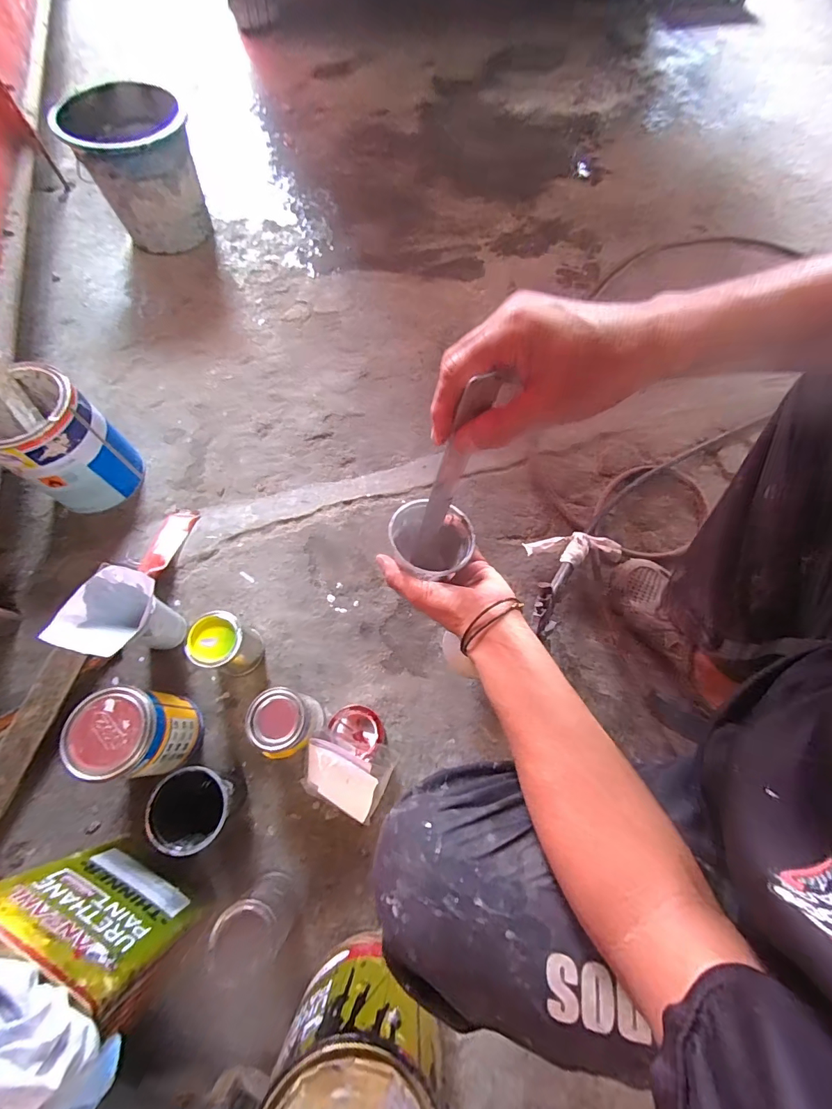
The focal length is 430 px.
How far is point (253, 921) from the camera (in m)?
0.473
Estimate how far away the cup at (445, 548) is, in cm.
46.6
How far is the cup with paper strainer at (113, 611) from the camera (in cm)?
62.1
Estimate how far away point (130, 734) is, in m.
0.510
